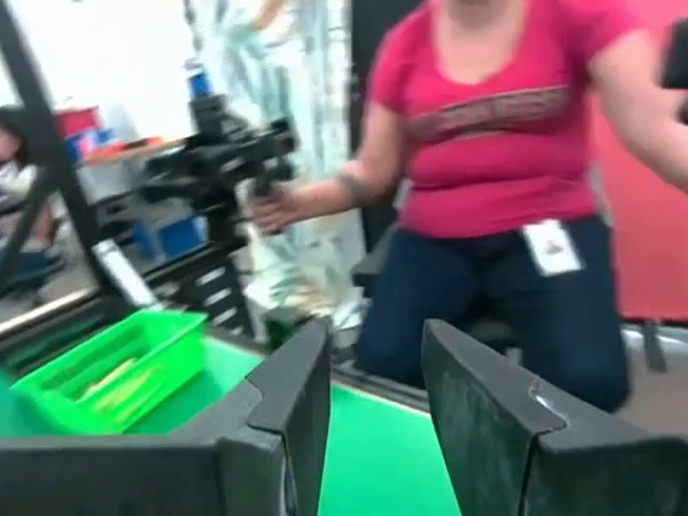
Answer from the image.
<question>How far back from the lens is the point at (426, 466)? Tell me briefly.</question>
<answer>The depth is 0.319 m.</answer>
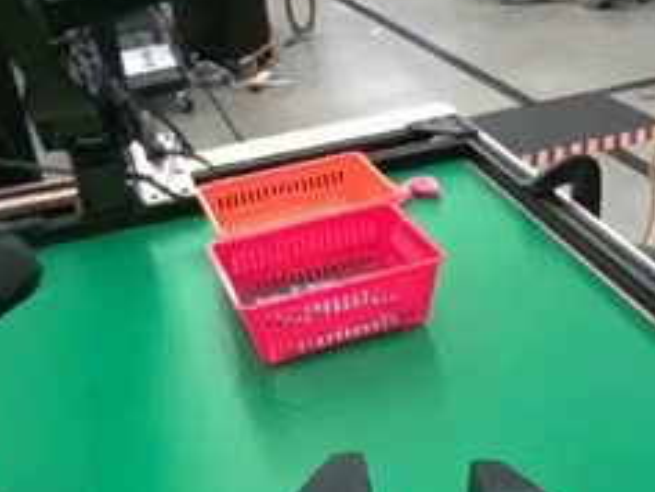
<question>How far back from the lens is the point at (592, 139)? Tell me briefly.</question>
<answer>The depth is 2.863 m.</answer>
